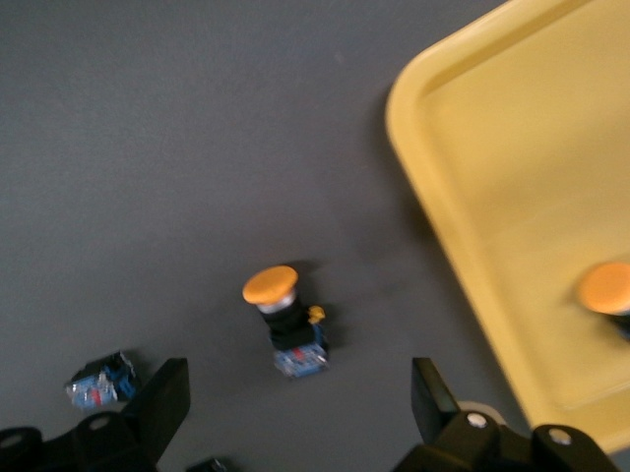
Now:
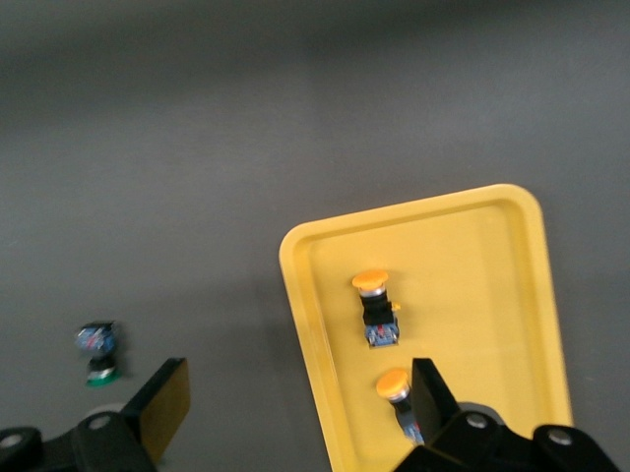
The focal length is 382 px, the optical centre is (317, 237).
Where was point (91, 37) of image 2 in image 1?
out of view
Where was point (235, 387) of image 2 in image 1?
[348, 378]
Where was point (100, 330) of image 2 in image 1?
[104, 375]
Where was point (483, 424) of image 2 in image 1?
on the gripper
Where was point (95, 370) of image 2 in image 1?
hidden
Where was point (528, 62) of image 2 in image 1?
out of view
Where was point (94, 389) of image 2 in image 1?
hidden
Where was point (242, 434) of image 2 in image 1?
[374, 435]
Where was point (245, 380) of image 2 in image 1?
[360, 362]
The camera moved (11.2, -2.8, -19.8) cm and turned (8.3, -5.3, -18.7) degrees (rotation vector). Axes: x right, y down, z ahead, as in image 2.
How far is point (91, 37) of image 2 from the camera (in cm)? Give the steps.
Same point in image 1: out of view, so can't triangulate
Depth by eye ≈ 44.1 cm
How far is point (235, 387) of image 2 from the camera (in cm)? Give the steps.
Same point in image 1: (348, 378)
Lens distortion: small
Without the rotation = (348, 378) rotated by (-8.3, 5.3, 18.7) degrees = (327, 454)
Parallax in x = 327 − 235 = 92 px
Pixels from centre = 327 − 317 = 10 px
Depth = (focal length × move right − pixels from centre × move ahead) / parallax = (382 × 11.2 − 10 × (-19.8)) / 92 = (4278.4 − (-198)) / 92 = 4476.4 / 92 = 48.7 cm
